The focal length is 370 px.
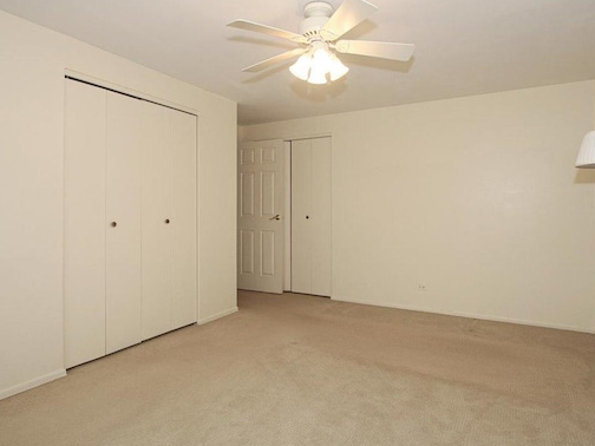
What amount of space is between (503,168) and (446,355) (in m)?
2.04

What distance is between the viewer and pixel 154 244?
3.38 m

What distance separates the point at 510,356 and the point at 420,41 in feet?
8.17

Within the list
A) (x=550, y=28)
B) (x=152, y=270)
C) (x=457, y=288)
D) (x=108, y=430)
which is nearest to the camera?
(x=108, y=430)

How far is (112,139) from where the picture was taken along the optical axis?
3006 millimetres

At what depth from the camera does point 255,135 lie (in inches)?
213

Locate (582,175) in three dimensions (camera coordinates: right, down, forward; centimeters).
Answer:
(268, -45, 339)

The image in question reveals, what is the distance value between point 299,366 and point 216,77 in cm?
258

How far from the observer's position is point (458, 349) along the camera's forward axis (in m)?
3.04

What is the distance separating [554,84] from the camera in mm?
3477

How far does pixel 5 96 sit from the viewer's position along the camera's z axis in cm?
237

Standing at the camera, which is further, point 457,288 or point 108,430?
point 457,288

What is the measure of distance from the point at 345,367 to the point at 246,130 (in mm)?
3849

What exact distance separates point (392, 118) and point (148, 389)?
361 centimetres

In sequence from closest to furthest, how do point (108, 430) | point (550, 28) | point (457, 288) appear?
point (108, 430) < point (550, 28) < point (457, 288)

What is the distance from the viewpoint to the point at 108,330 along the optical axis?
3003 mm

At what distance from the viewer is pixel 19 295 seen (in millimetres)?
2440

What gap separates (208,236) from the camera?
12.8 feet

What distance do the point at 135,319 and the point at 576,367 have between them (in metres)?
3.44

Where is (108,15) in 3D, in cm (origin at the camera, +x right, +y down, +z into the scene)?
(-118, -130, 240)

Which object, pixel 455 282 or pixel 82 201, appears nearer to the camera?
pixel 82 201

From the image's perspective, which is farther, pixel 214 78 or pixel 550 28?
pixel 214 78

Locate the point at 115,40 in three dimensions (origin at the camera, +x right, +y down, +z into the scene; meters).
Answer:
(-1.31, -1.31, 2.75)
